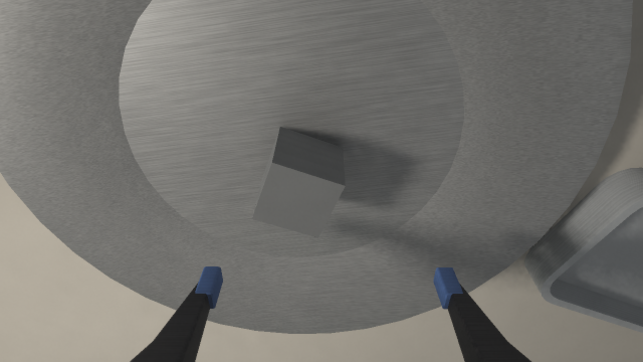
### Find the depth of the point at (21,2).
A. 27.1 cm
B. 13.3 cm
B

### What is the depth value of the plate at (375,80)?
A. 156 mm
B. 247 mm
A

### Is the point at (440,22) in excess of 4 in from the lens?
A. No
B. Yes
B

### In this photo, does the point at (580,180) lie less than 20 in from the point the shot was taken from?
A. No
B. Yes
B

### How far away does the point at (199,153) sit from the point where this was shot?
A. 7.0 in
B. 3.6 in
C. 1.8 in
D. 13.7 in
A

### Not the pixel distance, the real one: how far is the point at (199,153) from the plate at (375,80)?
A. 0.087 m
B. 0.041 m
A

